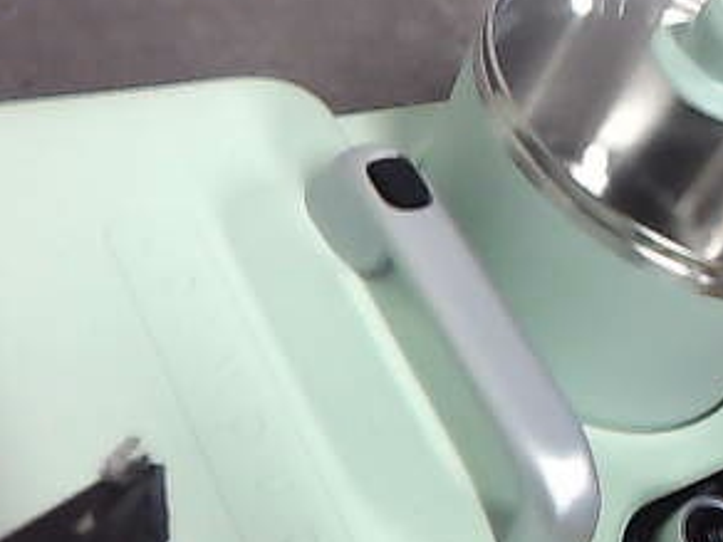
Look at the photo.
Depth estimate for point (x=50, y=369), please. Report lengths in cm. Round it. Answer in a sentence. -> Seen from the camera, point (x=50, y=369) lies at a depth of 32 cm.
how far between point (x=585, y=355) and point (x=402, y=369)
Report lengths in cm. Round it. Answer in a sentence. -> The distance from point (x=585, y=355) to point (x=402, y=369) is 7 cm.
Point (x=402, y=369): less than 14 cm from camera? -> No
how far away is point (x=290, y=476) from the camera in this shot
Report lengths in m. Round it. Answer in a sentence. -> Point (x=290, y=476) has a depth from the camera of 0.31 m.
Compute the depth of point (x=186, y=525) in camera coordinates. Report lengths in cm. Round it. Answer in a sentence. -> The estimated depth of point (x=186, y=525) from the camera is 30 cm.
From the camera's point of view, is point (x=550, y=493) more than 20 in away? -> No
